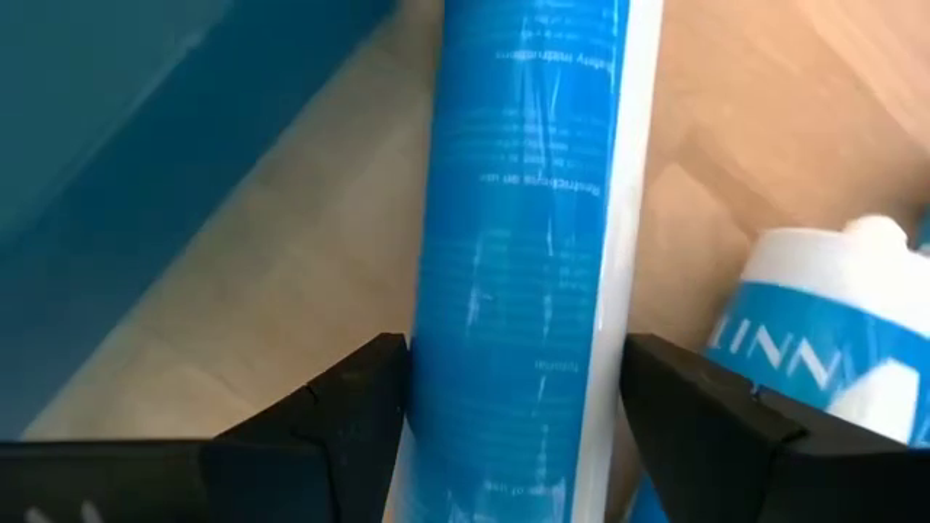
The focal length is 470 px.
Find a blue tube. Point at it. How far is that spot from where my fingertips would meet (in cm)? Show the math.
Where the fingertips would meet: pixel (514, 345), depth ≈ 10.9 cm
Blue tube: pixel (531, 234), depth ≈ 8.6 cm
Ahead = object depth − fingertip depth = 8.6 − 10.9 = -2.3 cm
Right of the fingertips ≈ 0.1 cm
Down from the fingertips ≈ -2.4 cm
Straight-line distance = √(ahead² + right² + down²) = √((-2.3)² + 0.1² + (-2.4)²) = 3.3 cm
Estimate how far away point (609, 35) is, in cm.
8.8
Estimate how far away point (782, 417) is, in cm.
6.3
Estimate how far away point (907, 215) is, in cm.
13.8
